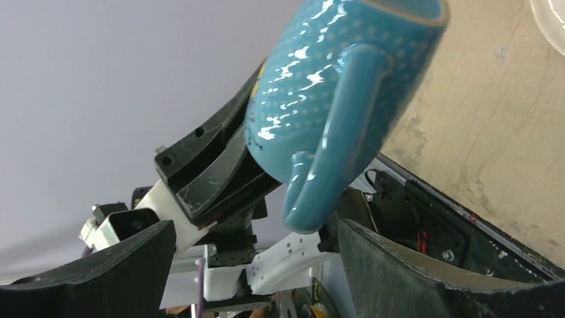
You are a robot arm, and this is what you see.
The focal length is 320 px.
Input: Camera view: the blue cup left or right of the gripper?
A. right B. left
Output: A
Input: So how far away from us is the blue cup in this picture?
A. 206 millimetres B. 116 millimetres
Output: B
